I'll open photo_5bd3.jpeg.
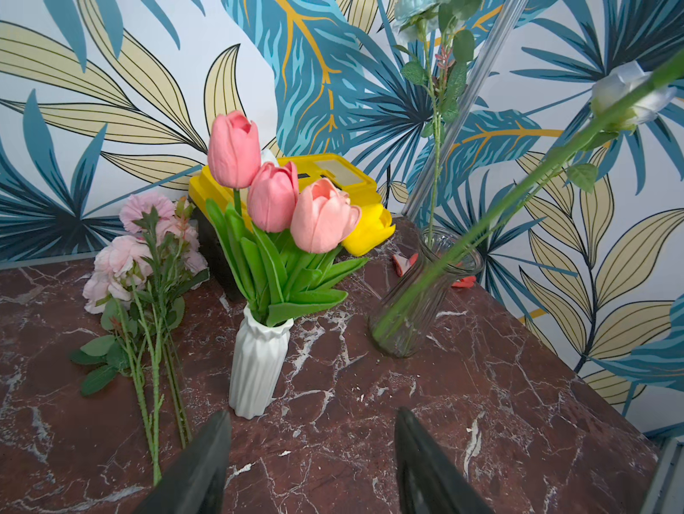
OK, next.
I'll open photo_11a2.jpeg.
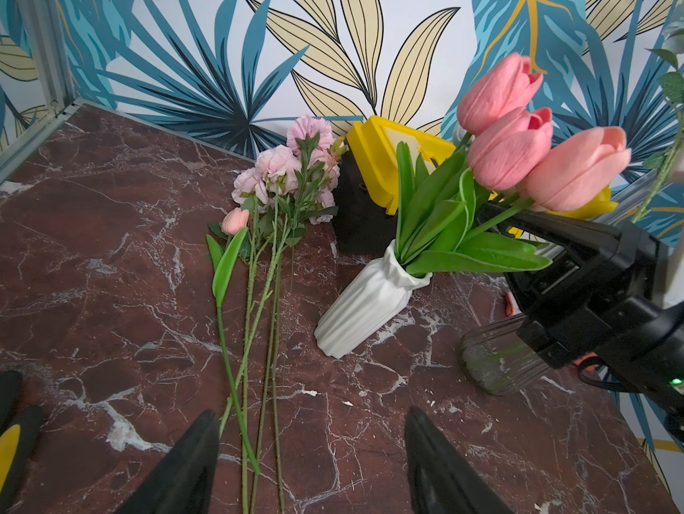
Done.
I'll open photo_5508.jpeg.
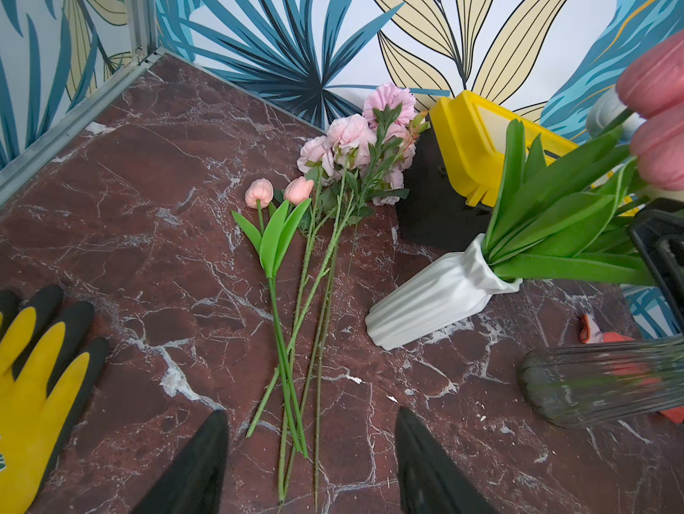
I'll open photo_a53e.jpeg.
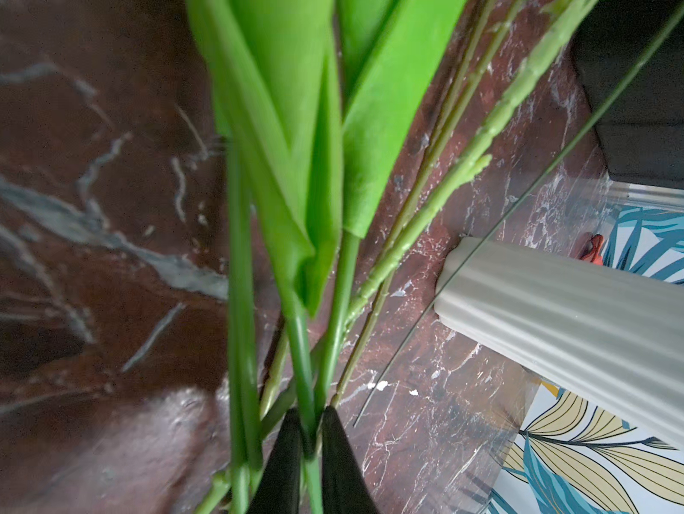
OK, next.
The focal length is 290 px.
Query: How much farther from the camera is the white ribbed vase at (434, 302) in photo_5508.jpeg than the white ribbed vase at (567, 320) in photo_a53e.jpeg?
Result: 0.16m
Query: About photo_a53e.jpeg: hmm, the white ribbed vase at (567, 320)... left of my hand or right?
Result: right
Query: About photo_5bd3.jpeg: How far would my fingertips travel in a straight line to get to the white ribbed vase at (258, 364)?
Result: 0.23m
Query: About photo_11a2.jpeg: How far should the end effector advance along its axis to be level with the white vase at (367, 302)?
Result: 0.20m
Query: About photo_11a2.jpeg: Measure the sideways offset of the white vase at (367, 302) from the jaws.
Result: right 0.06m
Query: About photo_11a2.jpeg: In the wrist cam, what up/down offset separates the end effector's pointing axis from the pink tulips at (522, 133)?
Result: up 0.07m
